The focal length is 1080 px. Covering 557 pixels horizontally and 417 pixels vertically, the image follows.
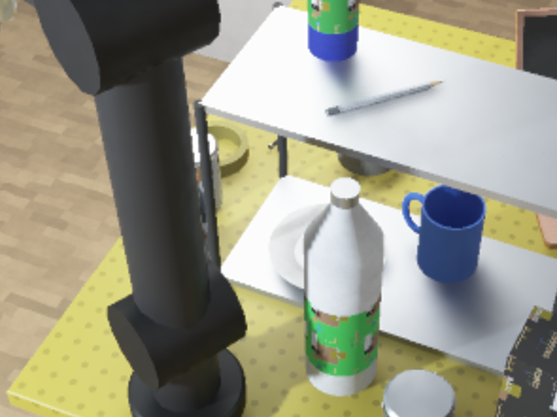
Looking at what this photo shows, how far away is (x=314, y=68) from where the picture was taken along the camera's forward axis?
125.1 centimetres

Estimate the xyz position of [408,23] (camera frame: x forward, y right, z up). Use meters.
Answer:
(1.812, 0.221, 0.313)

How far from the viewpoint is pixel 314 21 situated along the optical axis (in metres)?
1.231

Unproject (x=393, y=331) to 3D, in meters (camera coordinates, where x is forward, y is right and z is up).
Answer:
(1.351, 0.145, -0.154)

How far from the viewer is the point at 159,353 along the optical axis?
3.713ft

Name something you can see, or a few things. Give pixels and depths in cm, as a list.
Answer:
- mug (442,244): 135.1 cm
- bottle (342,293): 116.1 cm
- box (540,395): 109.8 cm
- can (418,406): 124.6 cm

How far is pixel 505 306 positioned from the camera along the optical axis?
1372 mm

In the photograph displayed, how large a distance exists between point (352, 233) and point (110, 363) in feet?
1.301

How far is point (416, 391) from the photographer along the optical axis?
126.0 centimetres

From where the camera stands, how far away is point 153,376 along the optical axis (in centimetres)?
115.1

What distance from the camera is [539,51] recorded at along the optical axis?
1549 millimetres

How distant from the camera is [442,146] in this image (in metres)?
1.155
